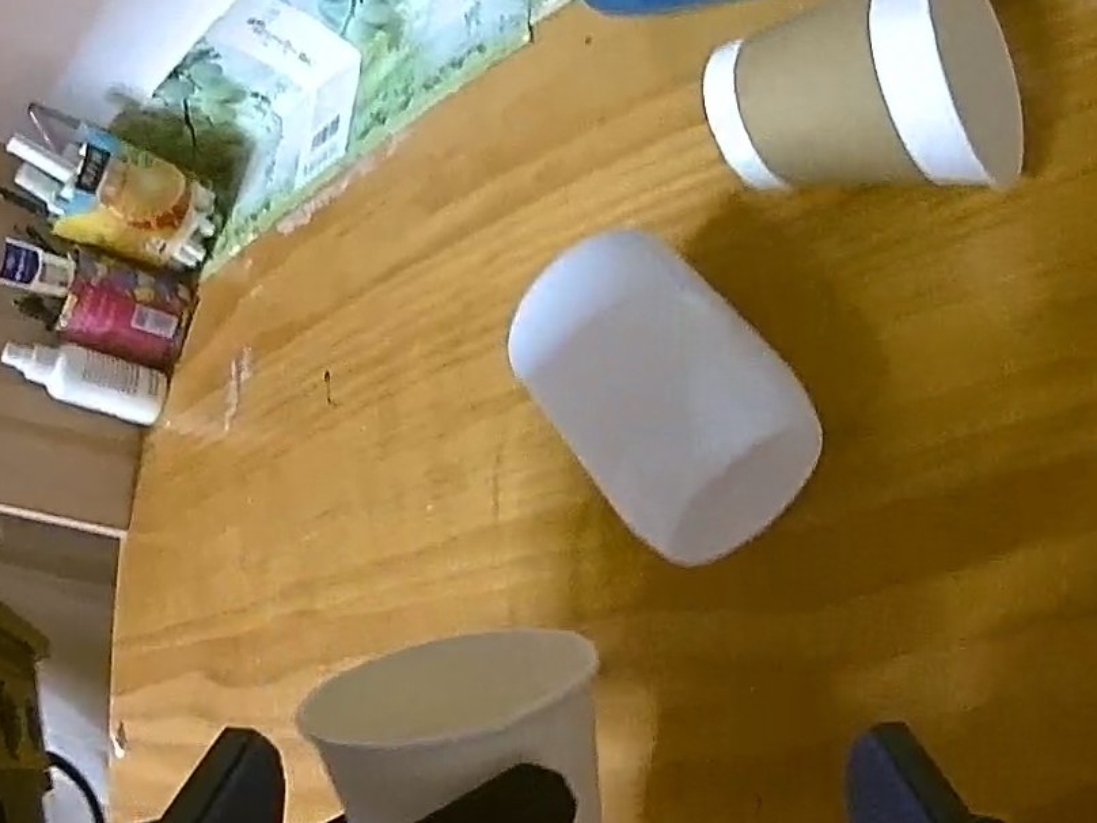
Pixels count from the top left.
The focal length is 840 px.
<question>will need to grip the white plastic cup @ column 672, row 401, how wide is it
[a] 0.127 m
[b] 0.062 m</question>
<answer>b</answer>
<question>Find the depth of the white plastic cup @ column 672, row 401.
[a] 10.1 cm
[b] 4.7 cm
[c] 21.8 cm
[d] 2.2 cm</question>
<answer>c</answer>
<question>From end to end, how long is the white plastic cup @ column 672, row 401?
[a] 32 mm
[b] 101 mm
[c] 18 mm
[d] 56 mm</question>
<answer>b</answer>
